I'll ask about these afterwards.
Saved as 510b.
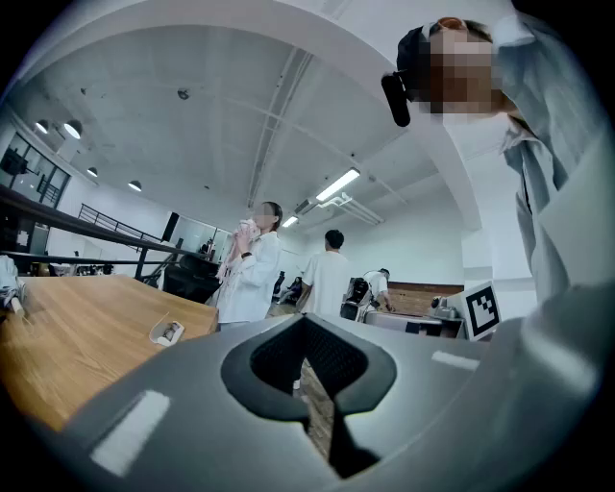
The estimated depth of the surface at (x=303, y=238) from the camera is 6.31 metres.
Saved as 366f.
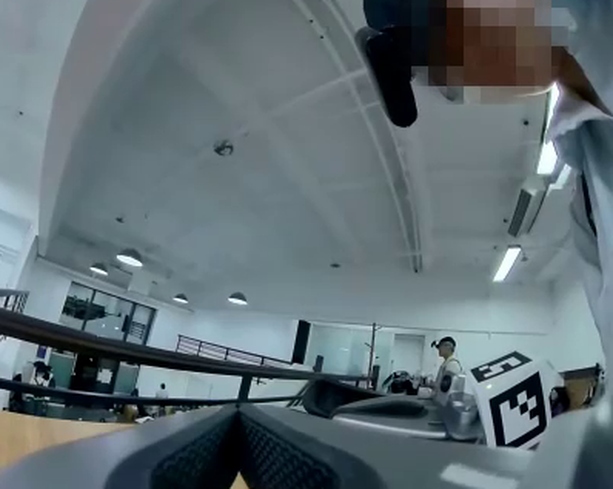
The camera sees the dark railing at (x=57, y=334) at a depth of 0.43 metres.
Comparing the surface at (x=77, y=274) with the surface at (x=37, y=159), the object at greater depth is the surface at (x=77, y=274).
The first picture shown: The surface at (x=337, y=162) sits 2.73 metres from the camera.
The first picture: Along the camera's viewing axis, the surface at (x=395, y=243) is 2.86 metres out.
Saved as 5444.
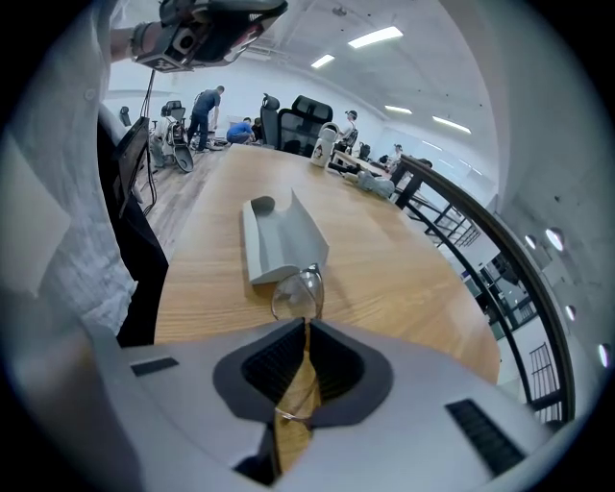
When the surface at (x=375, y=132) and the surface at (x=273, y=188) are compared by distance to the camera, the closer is the surface at (x=273, y=188).
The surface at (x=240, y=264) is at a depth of 0.18 metres.
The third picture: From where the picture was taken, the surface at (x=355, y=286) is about 0.22 metres away.
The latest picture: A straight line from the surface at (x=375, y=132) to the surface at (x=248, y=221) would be 7.28 metres long.
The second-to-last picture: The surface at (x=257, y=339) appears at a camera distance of 5.60 metres.
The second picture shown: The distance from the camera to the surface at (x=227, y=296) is 5.97 metres.
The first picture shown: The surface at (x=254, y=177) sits 3.94 metres from the camera.
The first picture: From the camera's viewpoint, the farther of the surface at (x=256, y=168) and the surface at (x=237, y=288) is the surface at (x=256, y=168).
